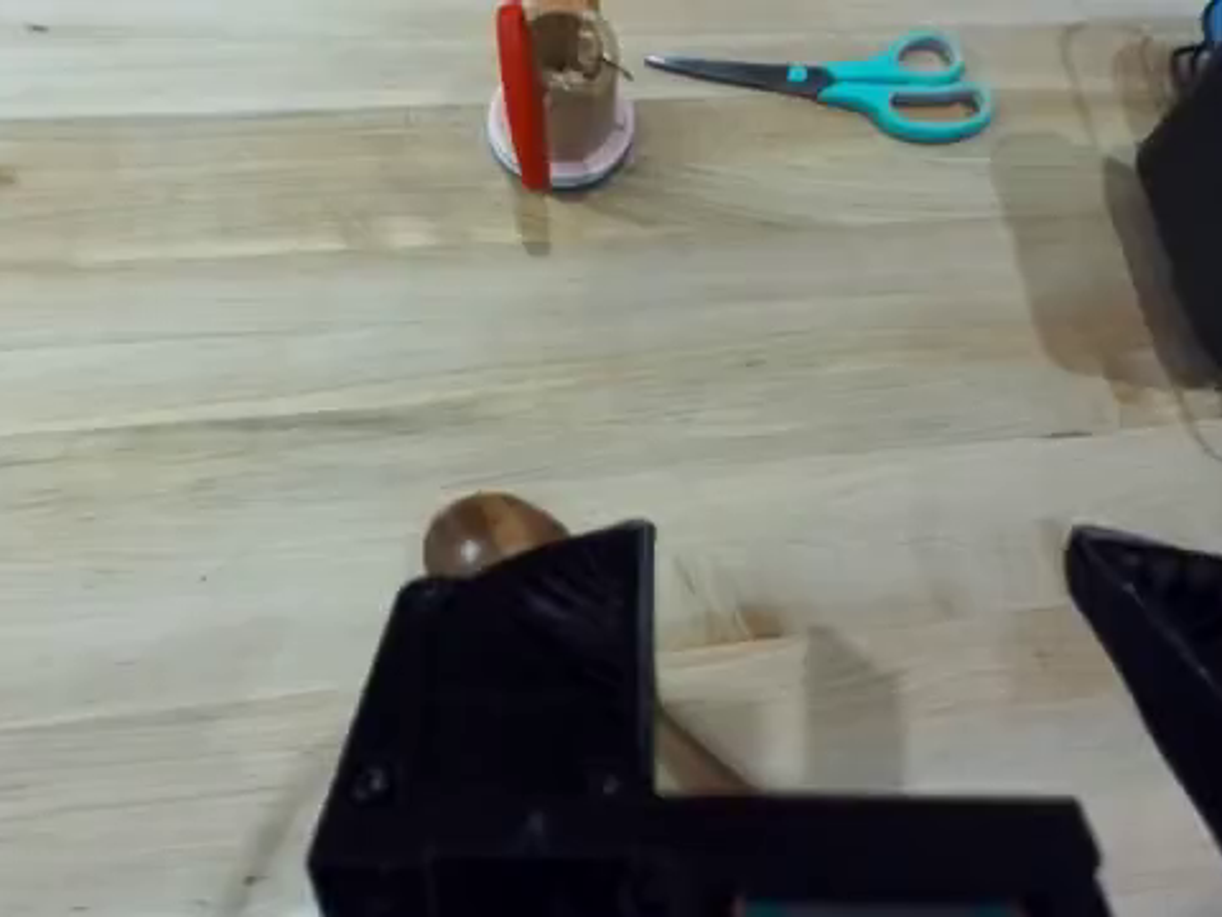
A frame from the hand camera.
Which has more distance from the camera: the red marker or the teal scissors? The teal scissors.
